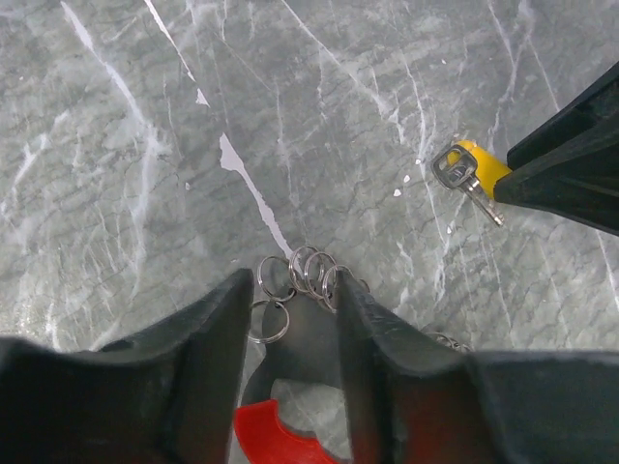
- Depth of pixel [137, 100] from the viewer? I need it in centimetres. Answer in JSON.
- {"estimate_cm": 19.3}
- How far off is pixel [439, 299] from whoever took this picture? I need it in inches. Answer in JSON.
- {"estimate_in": 7.7}
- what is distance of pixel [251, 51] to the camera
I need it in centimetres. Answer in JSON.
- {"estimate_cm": 21.2}
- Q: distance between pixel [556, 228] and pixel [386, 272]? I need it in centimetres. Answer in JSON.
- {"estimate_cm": 11.1}
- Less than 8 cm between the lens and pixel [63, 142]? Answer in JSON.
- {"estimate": false}
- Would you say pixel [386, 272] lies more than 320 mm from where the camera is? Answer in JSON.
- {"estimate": false}
